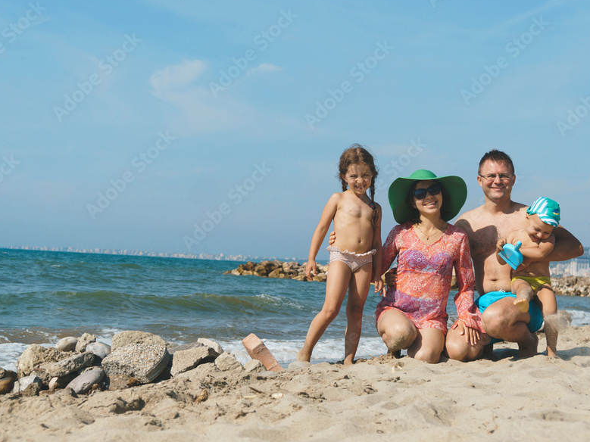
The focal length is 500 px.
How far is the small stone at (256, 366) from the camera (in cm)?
397.7
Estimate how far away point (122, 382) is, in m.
3.992
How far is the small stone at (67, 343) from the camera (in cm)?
506.6
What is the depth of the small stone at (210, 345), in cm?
493.0
